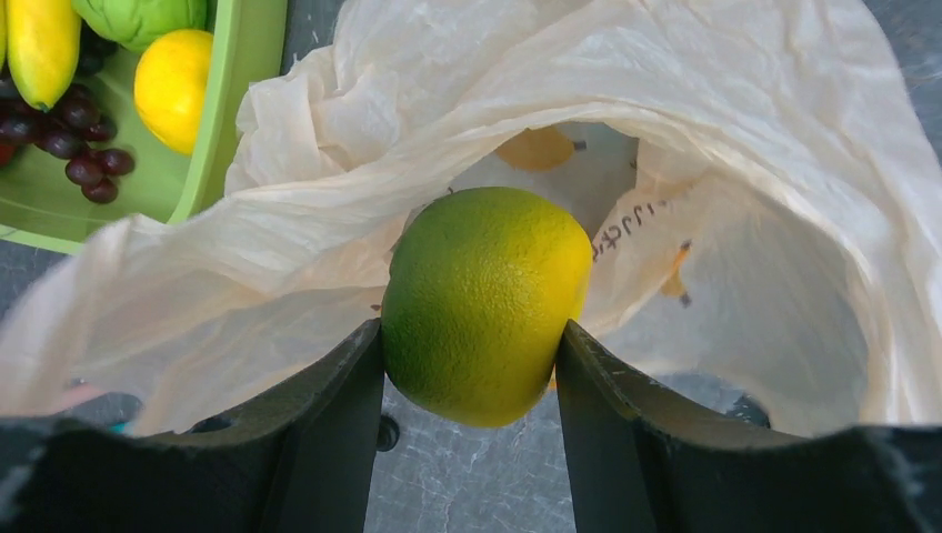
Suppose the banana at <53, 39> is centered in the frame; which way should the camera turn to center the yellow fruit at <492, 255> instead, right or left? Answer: right
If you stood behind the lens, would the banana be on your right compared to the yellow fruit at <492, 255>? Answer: no
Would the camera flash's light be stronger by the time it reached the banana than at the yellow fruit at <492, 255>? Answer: no
